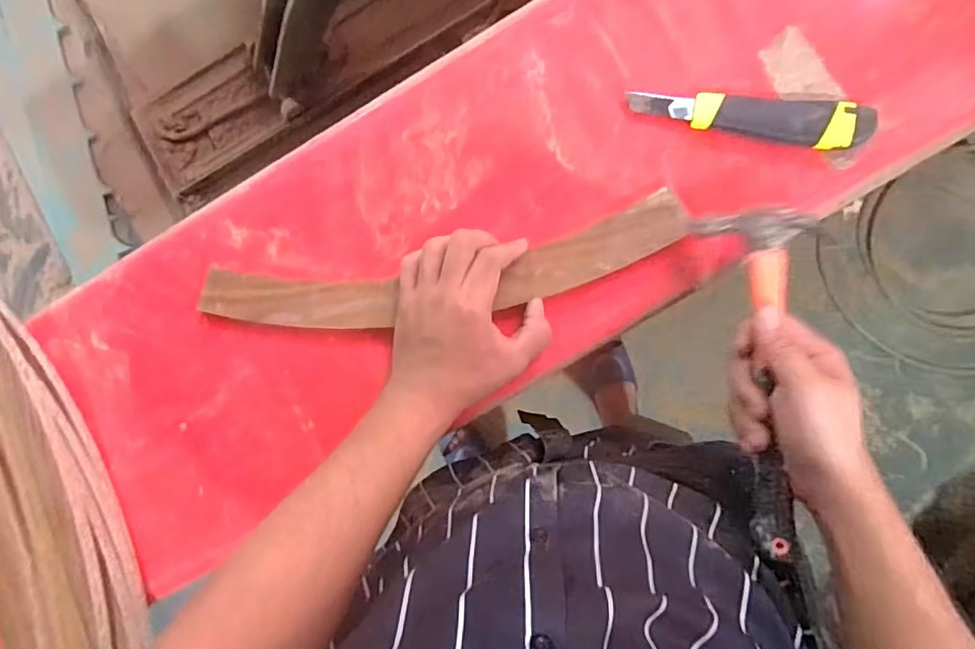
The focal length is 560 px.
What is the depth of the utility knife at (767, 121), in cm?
49.6
